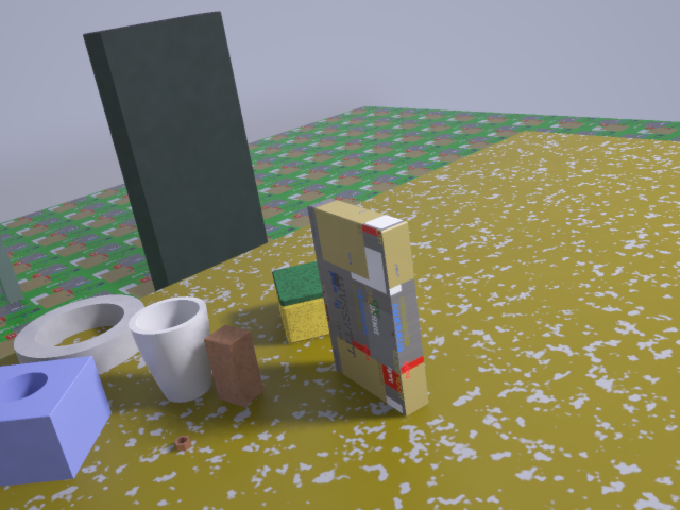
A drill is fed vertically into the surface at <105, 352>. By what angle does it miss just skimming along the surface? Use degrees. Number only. 0
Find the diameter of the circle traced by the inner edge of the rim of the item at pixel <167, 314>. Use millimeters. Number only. 46
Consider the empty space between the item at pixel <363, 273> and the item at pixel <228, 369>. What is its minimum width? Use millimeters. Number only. 56
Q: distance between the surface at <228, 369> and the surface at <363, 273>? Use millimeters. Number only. 123
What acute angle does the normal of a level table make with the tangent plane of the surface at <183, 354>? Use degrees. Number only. 8
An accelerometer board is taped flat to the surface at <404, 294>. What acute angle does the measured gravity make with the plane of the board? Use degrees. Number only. 0
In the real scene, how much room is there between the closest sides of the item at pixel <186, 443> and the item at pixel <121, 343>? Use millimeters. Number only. 140
